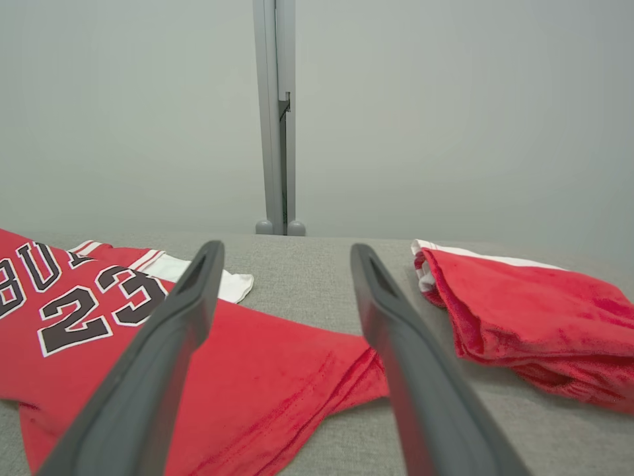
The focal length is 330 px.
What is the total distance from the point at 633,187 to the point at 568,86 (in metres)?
0.244

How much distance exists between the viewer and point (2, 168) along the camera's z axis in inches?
26.68

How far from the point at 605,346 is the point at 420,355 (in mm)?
177

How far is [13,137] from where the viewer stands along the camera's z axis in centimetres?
64.0

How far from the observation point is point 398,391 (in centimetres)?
7.3

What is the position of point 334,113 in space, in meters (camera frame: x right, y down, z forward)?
(0.031, -0.228, 0.593)

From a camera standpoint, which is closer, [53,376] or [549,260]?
[53,376]

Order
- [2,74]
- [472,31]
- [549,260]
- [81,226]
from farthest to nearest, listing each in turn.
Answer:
[81,226] > [2,74] > [472,31] > [549,260]

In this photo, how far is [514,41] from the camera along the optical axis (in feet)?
1.723

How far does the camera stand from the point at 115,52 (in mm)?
557

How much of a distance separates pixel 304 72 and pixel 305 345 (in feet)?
1.641

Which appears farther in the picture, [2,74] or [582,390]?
[2,74]

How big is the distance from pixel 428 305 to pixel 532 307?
0.249 feet

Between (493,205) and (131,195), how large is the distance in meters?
0.760

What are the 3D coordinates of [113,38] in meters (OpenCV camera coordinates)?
(-0.369, -0.364, 0.545)

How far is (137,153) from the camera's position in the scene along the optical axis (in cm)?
64.5

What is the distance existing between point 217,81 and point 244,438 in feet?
1.915

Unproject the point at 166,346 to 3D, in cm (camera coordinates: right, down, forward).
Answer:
(-3.2, 2.3, 6.7)

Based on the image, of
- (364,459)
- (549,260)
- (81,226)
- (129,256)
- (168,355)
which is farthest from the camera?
(81,226)

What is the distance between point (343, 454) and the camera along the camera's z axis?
0.573 ft

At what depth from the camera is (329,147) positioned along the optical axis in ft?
2.045

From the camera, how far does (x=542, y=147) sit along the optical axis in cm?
60.1

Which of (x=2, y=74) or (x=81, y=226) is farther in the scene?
(x=81, y=226)
